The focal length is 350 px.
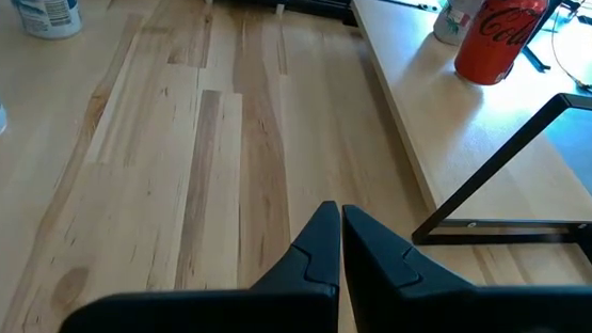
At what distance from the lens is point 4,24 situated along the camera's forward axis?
1.282ft

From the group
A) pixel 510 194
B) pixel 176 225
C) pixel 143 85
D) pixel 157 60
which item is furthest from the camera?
pixel 157 60

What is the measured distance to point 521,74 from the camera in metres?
0.491

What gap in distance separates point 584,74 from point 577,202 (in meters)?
3.196

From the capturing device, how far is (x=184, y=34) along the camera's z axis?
0.451 metres

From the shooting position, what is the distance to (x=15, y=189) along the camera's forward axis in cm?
27.5

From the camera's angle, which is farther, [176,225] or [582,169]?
[582,169]

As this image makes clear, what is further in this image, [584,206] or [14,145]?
[584,206]

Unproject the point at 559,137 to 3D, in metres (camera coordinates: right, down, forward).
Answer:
(1.577, -0.174, 1.967)

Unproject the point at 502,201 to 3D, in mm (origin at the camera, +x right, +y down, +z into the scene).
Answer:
(193, 33, 313)

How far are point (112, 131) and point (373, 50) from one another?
0.315 meters

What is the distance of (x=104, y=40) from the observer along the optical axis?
1.344ft

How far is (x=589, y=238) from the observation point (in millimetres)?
347

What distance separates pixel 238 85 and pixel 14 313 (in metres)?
0.282

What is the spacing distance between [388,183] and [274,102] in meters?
0.158

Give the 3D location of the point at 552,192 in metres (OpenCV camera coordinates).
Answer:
(0.259, 0.027, 0.334)

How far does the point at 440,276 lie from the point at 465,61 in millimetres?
444

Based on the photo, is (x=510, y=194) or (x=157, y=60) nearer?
(x=510, y=194)

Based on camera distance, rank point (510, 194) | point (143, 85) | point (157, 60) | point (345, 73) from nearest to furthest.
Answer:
point (510, 194) < point (143, 85) < point (157, 60) < point (345, 73)

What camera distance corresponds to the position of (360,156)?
0.376 m

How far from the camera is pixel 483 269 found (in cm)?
31.5

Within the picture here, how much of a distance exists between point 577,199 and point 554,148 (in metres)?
0.074

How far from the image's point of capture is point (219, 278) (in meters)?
0.264
